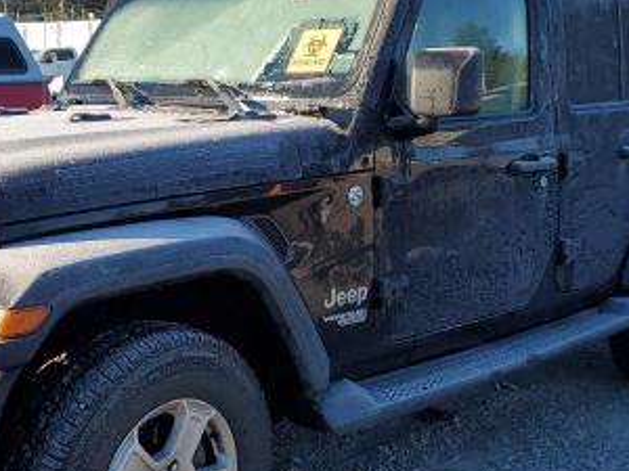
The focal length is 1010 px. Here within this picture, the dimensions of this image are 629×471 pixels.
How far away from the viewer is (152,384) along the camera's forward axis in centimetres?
264

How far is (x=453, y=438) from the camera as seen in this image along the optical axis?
4.48m

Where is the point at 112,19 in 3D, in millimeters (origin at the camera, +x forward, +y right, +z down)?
(4539, -907, -966)

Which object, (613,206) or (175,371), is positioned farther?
(613,206)

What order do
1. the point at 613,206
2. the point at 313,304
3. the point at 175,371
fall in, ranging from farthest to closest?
1. the point at 613,206
2. the point at 313,304
3. the point at 175,371

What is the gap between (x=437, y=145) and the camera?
3691 millimetres

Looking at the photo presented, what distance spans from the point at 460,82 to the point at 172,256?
3.91ft

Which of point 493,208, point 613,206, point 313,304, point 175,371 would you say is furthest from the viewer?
point 613,206

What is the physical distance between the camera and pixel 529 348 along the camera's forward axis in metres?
4.20

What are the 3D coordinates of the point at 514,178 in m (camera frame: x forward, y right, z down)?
(4.06, 0.77, -0.22)

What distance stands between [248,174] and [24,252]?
815 millimetres

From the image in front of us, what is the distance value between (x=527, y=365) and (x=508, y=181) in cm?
73

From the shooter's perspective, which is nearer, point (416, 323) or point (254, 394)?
point (254, 394)

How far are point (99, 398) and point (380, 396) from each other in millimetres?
1212

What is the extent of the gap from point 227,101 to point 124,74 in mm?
831

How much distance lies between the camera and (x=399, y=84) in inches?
140

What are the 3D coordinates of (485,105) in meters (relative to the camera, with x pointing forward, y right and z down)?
(3.98, 0.64, -0.49)

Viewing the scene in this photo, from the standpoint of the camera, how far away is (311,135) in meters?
3.31

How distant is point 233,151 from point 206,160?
107 millimetres

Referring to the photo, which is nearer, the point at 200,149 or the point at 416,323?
the point at 200,149

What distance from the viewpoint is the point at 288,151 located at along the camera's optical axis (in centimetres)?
322

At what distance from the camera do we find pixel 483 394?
5069 millimetres

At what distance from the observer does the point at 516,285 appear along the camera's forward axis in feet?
13.7
